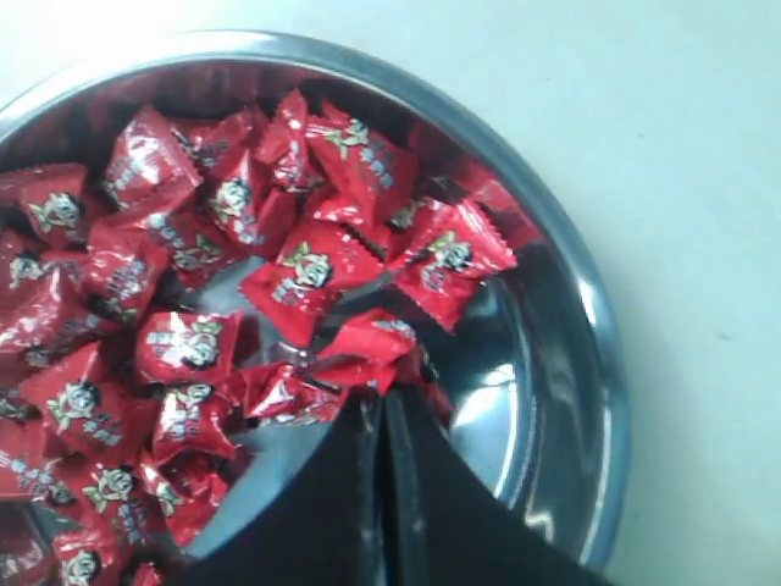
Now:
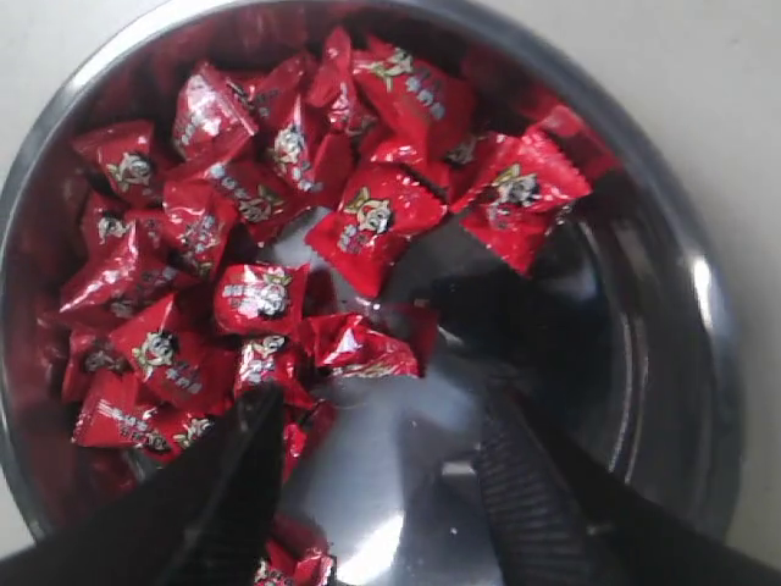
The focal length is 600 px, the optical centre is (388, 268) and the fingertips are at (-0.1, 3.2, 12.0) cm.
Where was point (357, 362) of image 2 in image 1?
[288, 413]
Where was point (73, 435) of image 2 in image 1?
out of view
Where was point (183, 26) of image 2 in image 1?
[133, 72]
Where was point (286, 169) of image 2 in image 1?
[227, 220]
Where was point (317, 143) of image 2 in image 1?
[263, 198]
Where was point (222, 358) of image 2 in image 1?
[144, 408]
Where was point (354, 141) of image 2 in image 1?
[299, 198]
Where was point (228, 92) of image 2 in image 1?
[173, 140]
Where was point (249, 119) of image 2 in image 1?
[193, 169]
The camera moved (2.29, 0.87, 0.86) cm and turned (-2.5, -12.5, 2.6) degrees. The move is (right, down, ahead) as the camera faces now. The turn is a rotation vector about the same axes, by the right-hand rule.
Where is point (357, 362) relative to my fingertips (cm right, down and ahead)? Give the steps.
Same point in image 1: (288, 413)
Lens distortion: small
With the camera's turn undone = (288, 413) rotated by (2.5, 12.5, -2.6) degrees = (426, 385)
Parallax in x = 426 - 357 = 69 px
Pixels from centre = 426 - 388 = 38 px
Depth = (focal length × move right - pixels from centre × move ahead) / parallax = (600 × 2.29 - 38 × 0.86) / 69 = (1374 - 32.68) / 69 = 1341.32 / 69 = 19.4 cm
Right of the camera = (x - centre x) × depth / focal length = (357 - 388) × 19.4 / 600 = -1.0 cm
Down from the camera = (y - centre y) × depth / focal length = (362 - 268) × 19.4 / 600 = 3.0 cm
Offset = (right, down, depth) - fingertips = (-1.0, 3.0, 19.4) - (-0.1, 3.2, 12.0) = (-0.9, -0.2, 7.4) cm
Between the fingers? no
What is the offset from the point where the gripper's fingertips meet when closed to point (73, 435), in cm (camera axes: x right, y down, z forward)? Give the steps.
Same point in image 1: out of view, so can't triangulate
Estimated depth ≈ 21.9 cm
Right of the camera = (x - centre x) × depth / focal length = (73 - 388) × 21.9 / 600 = -11.5 cm
Down from the camera = (y - centre y) × depth / focal length = (435 - 268) × 21.9 / 600 = 6.1 cm
Offset = (right, down, depth) - fingertips = (-11.5, 6.1, 21.9) - (-0.1, 3.2, 12.0) = (-11.4, 2.9, 9.9) cm
Between the fingers? no
